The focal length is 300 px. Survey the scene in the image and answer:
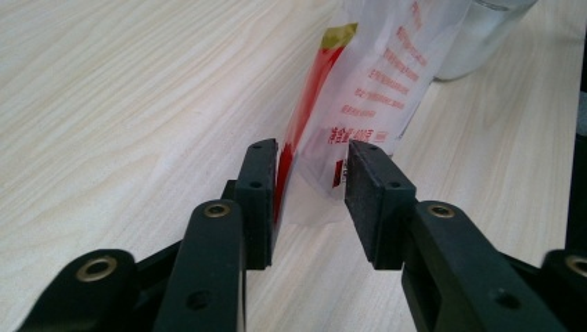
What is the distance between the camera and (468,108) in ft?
0.776

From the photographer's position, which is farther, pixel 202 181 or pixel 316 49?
pixel 316 49

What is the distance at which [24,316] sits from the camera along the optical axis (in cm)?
13.2

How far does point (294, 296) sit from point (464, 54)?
8.42 inches

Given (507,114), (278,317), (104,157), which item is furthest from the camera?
(507,114)

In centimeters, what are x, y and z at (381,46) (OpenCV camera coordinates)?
(2.9, -3.9, 9.8)

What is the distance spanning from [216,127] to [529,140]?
0.232m

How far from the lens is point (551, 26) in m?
0.317

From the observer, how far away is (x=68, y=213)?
156 mm

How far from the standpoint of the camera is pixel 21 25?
220 mm

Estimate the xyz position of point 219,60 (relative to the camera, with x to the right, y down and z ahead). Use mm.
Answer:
(-56, -80, 228)

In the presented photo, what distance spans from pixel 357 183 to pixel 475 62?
0.687ft

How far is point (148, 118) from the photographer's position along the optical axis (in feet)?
0.633

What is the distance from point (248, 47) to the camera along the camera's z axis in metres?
0.239

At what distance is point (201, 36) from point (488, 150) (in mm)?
234

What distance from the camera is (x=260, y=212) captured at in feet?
0.266

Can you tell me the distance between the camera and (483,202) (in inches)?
7.62

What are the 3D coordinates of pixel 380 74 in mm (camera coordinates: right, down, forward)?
(31, -32, 106)

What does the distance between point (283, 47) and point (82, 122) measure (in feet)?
0.501

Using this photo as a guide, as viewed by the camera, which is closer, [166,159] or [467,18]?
[166,159]

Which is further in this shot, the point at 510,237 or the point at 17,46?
the point at 17,46

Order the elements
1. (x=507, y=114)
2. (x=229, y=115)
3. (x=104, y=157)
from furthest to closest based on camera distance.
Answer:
(x=507, y=114)
(x=229, y=115)
(x=104, y=157)

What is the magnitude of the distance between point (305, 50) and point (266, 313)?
196mm
